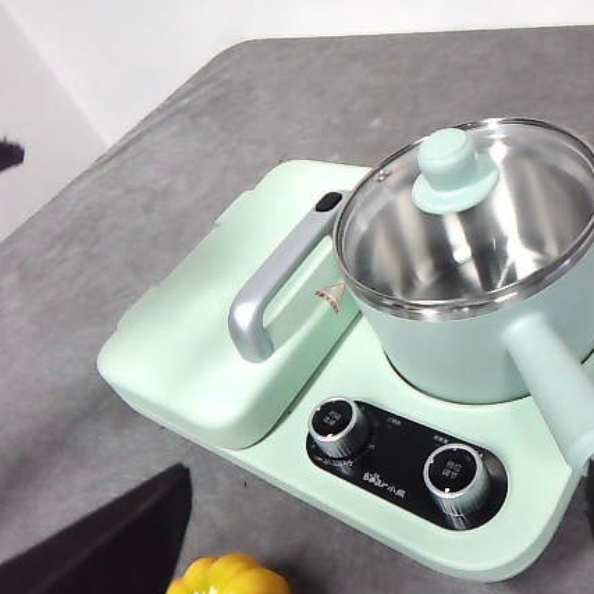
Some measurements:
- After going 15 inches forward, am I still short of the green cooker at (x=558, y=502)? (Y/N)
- N.
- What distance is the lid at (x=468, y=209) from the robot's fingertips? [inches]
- Approximately 10 inches.
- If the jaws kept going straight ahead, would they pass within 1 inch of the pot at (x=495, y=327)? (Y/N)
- N.
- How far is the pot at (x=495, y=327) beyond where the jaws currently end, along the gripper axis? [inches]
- Approximately 8 inches.
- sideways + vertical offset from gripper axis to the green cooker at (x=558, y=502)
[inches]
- Right: 3 inches and down: 5 inches.
